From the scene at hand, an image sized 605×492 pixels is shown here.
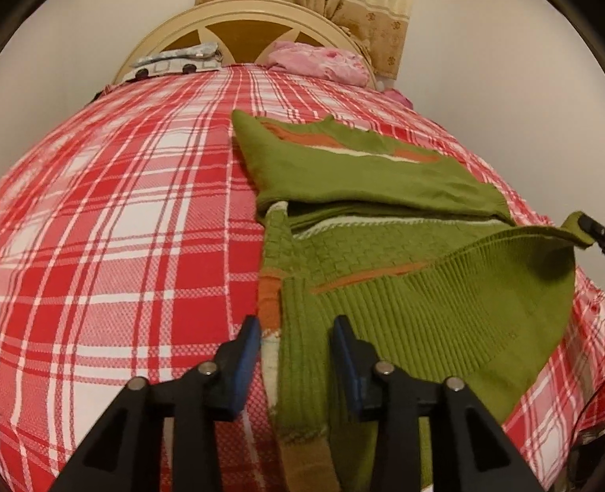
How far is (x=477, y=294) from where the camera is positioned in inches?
5.70

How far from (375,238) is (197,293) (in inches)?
4.99

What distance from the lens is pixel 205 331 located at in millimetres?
112

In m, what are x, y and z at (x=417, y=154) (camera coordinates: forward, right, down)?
(0.354, 0.192, -0.156)

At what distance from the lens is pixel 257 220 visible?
0.583 ft

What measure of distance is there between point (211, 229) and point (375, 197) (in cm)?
12.7

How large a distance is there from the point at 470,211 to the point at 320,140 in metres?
0.21

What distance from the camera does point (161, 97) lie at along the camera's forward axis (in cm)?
46.8

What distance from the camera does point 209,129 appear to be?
0.950 ft

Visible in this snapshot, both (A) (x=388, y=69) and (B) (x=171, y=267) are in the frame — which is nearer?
(B) (x=171, y=267)

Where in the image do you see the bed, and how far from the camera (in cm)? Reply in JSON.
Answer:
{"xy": [125, 228], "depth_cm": 14.9}

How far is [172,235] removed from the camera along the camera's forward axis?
154mm

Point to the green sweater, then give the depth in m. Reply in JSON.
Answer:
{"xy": [400, 275], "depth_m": 0.149}

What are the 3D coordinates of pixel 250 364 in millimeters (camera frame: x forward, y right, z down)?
(86, -21, 47)

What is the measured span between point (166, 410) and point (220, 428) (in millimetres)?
34

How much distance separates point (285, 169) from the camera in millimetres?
189

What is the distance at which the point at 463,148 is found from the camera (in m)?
0.54

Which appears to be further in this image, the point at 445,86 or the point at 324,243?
the point at 445,86

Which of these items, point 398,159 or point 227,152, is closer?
point 227,152
